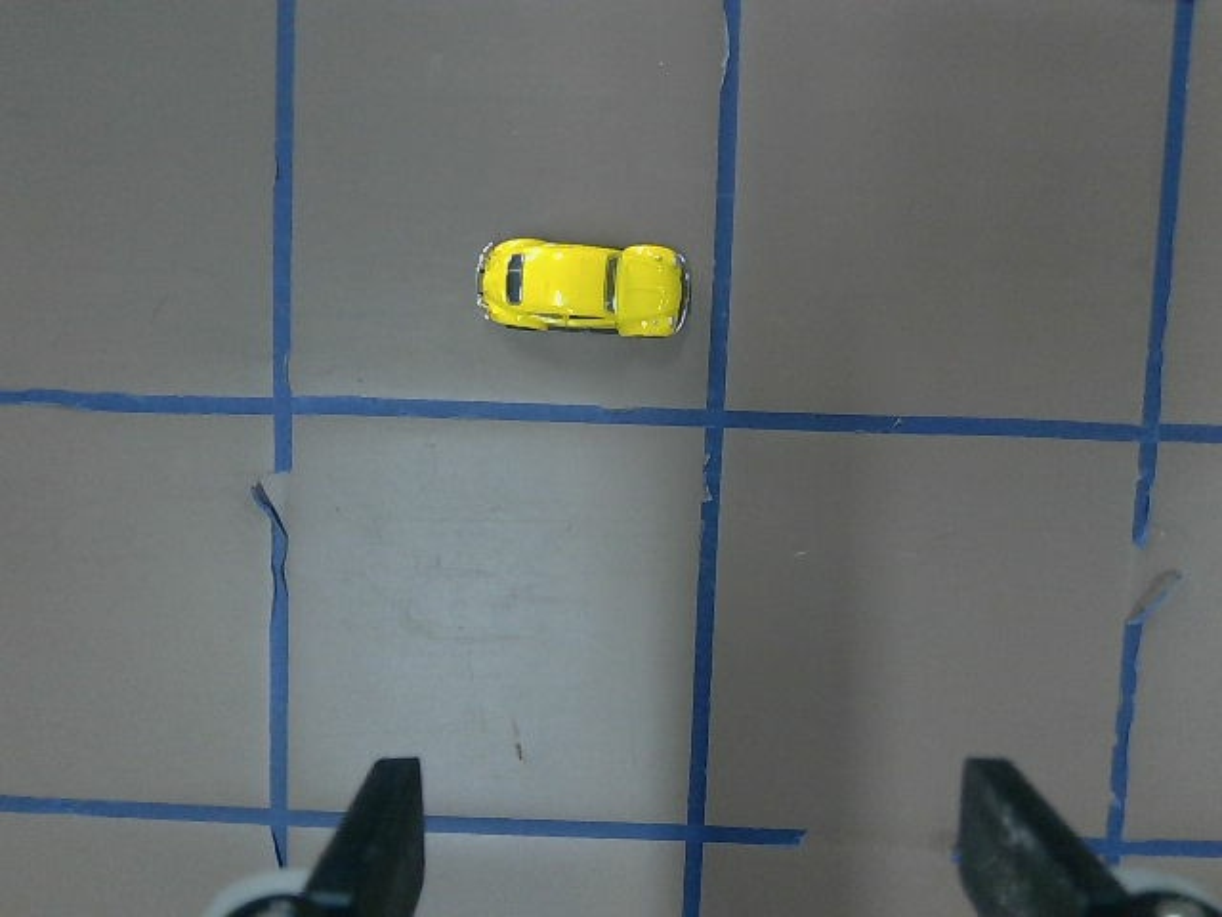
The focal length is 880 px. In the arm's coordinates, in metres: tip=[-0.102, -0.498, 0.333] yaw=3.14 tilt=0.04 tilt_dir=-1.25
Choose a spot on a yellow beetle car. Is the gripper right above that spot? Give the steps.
Yellow beetle car: pixel (541, 285)
Going straight down, the gripper lands at: (646, 523)
Gap right in the image ≈ -0.053 m
Gap up in the image ≈ 0.127 m
Image right, in the arm's axes = (cos(yaw), sin(yaw)) = (cos(3.14), sin(3.14)) = (-1.000, 0.002)
Image up, in the arm's axes = (-sin(yaw), cos(yaw)) = (-0.002, -1.000)
Move = gap right × image right + gap up × image up = -0.053 × (-1.000, 0.002) + 0.127 × (-0.002, -1.000) = (0.053, -0.127) m
Target = tip + move = (-0.102, -0.498) + (0.053, -0.127) = (-0.049, -0.625) m
Distance to move = √(0.053² + (-0.127)²) = 0.138 m
Lined up (within 0.02 m)? 0.138 ≥ 0.02, so no
